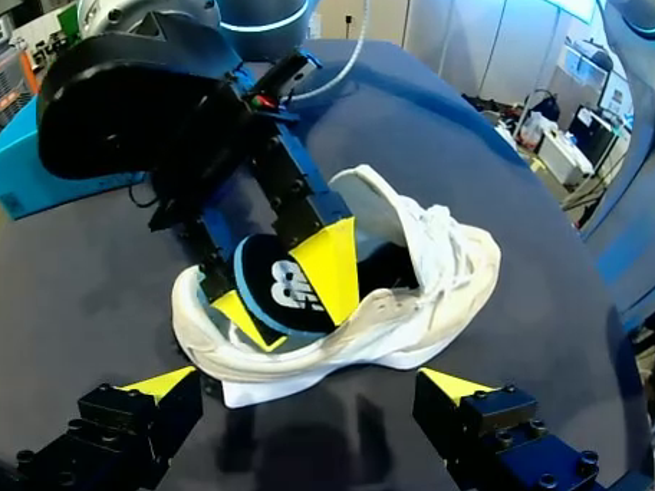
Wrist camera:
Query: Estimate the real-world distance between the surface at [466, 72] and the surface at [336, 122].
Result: around 228.0 cm
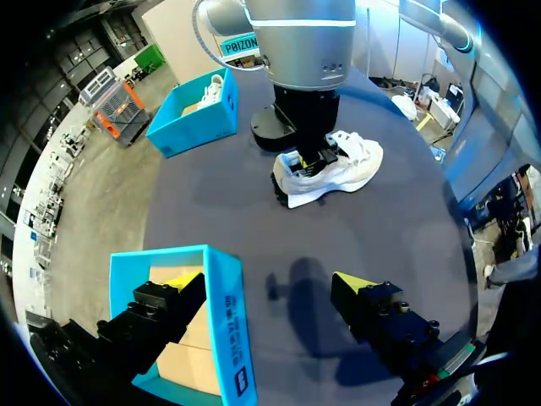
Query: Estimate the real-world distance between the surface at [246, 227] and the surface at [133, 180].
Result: around 233.8 cm
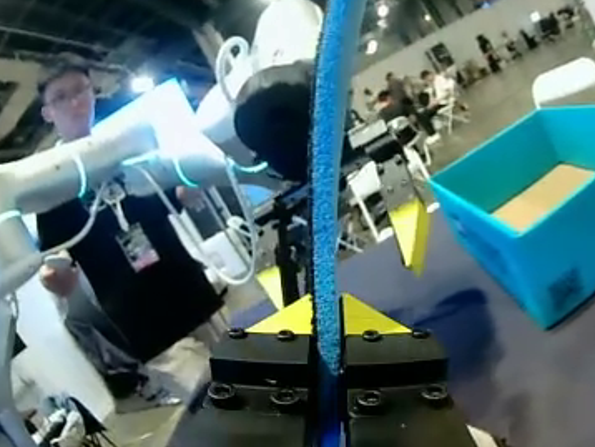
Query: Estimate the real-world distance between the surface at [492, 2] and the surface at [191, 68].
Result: around 653.1 cm
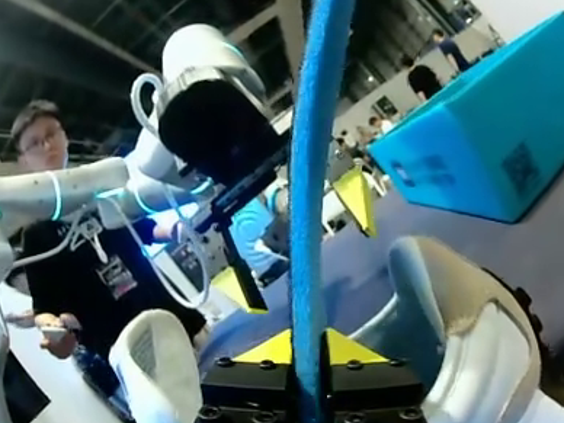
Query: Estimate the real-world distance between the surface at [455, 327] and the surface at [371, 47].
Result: around 807.5 cm
